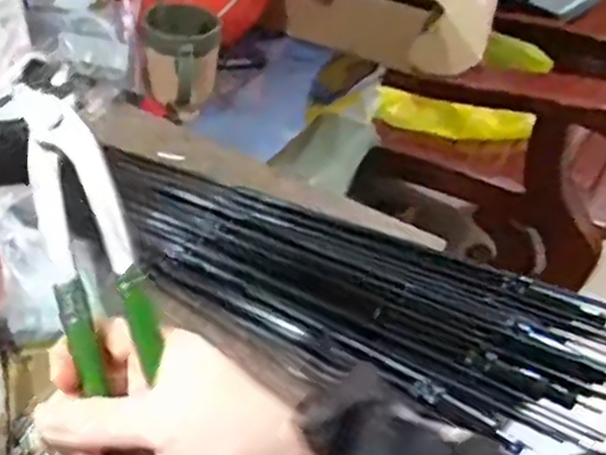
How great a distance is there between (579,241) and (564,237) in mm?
28

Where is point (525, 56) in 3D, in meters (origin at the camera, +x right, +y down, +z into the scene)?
(0.460, -0.358, 1.794)

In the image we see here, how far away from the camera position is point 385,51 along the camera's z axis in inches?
43.94

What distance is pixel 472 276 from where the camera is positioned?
25.00 inches

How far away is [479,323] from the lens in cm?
59.7

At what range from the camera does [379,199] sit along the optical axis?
1.675 m

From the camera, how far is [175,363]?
1.036ft

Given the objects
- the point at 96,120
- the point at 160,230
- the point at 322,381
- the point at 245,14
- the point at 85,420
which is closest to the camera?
the point at 85,420

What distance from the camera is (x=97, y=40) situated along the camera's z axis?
0.780m

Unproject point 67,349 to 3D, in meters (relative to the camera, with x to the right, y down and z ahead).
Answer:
(-0.096, 0.050, 0.313)

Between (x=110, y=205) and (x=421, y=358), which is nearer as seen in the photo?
(x=110, y=205)

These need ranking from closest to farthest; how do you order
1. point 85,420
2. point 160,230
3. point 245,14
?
point 85,420
point 160,230
point 245,14

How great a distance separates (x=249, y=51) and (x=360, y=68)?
16.7 cm

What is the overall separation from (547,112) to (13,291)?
1.038 meters

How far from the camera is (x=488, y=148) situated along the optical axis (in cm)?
171.5

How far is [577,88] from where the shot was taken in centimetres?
130.6

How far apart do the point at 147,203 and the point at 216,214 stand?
5.7 centimetres

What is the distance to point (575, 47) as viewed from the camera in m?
2.181

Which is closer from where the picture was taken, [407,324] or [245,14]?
[407,324]

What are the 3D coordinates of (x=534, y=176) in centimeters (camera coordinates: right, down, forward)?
(41.5, -9.0, 154.0)

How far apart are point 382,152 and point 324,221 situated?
0.953 metres

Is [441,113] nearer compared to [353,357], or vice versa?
[353,357]

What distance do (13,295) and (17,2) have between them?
33.8cm
